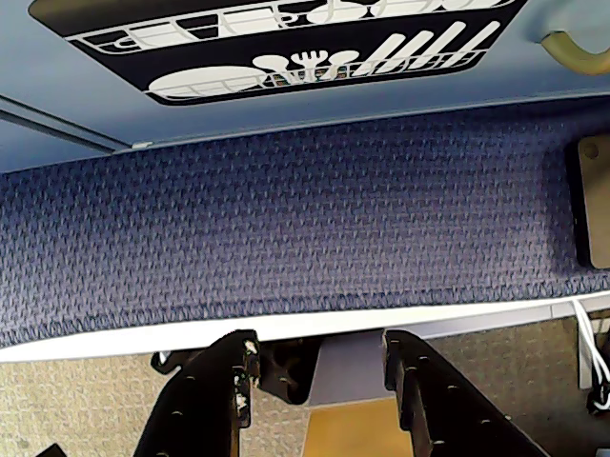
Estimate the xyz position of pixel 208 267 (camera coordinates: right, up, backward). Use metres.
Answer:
(-0.054, -0.019, -0.286)

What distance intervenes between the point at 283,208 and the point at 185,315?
0.224 feet

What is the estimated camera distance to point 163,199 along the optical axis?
11.16 inches

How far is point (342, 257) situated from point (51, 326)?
143 millimetres

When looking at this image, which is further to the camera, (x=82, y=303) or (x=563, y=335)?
(x=563, y=335)

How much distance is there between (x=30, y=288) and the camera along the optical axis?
28.9 centimetres

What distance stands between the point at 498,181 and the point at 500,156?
1.1cm

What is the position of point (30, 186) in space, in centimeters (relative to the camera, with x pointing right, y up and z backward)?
(-13.8, 1.8, -28.3)

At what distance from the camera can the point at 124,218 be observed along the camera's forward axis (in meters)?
0.28

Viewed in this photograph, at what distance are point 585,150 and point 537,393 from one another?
0.68 metres

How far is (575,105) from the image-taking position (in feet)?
0.92

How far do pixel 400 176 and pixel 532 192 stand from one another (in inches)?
2.43

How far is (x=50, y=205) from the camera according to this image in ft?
0.93

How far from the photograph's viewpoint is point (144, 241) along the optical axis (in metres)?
0.28

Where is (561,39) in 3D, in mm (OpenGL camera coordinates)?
(79, 62, -204)

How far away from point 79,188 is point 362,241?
133mm

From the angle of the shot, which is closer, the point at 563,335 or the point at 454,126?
the point at 454,126

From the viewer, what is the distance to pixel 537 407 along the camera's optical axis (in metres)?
0.87

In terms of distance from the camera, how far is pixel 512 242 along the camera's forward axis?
11.32 inches

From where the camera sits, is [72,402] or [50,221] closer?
[50,221]

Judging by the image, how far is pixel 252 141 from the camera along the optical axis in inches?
11.12
